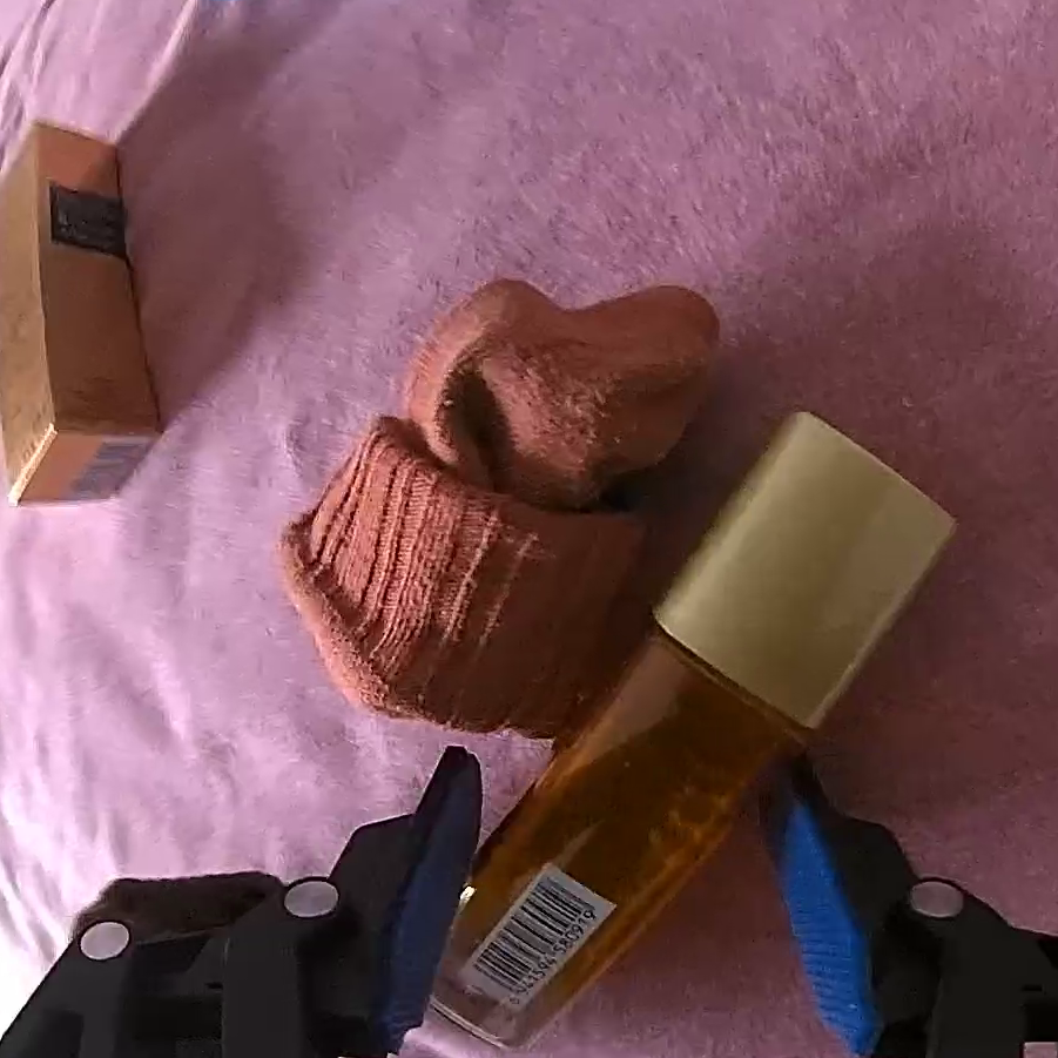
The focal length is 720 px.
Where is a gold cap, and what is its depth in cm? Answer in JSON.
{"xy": [807, 572], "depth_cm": 9.1}
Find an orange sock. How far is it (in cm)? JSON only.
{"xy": [494, 521], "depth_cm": 9.2}
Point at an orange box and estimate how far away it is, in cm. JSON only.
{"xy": [66, 321], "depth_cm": 13.8}
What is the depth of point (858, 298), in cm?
10.7
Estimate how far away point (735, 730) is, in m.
0.10
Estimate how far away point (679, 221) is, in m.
0.12
